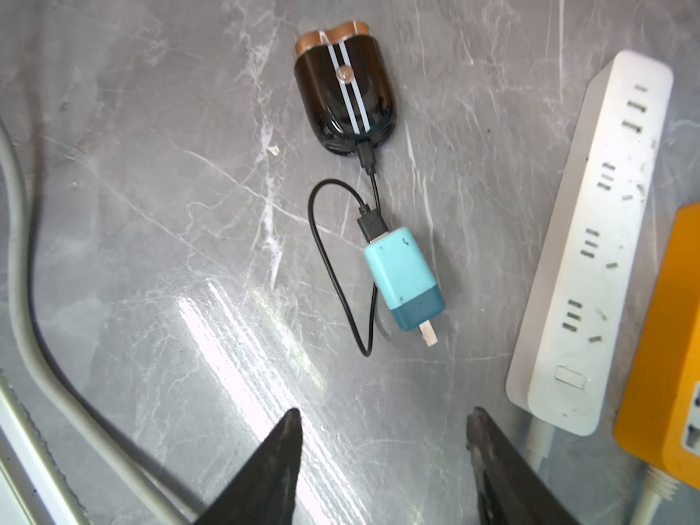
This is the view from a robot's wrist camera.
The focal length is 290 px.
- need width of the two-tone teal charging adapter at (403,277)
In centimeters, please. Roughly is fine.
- Close to 3 centimeters.
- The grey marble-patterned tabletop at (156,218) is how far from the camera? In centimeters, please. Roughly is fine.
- Maybe 19 centimeters.
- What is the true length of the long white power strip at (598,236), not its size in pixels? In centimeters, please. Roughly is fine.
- It measures roughly 23 centimeters.
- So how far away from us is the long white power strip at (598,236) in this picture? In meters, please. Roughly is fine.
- Roughly 0.17 meters.
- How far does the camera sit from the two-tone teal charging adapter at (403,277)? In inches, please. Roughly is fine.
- 6 inches or so.
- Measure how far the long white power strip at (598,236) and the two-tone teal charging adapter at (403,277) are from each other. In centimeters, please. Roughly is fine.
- About 12 centimeters, straight-line.
